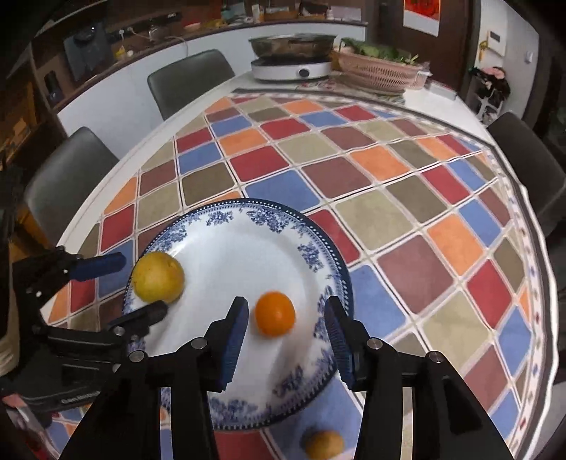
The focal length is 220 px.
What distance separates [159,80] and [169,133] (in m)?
0.390

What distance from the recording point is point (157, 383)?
0.197 feet

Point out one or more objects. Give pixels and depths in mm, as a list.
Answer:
- pear (158, 278): 151 mm
- orange (275, 313): 148 mm

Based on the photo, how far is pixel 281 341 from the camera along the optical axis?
159 mm

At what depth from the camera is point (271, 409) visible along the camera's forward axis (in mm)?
123

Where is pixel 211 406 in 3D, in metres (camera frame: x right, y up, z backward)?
(-0.058, -0.124, -0.126)

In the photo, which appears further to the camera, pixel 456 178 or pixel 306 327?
pixel 456 178

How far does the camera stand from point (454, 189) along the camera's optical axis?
9.45 inches

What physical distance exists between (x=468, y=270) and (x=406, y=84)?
0.503m

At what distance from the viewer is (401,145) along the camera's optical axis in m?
0.297

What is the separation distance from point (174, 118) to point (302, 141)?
1.235ft

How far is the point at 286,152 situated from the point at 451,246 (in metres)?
0.251

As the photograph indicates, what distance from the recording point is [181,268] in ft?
0.560

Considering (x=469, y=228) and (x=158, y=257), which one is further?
(x=469, y=228)

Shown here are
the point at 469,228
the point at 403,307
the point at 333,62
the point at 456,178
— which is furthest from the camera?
the point at 333,62

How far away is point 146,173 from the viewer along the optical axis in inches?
12.19

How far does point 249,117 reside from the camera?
1.227 feet

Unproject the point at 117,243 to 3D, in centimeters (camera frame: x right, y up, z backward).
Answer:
(-22.8, 0.1, -23.1)
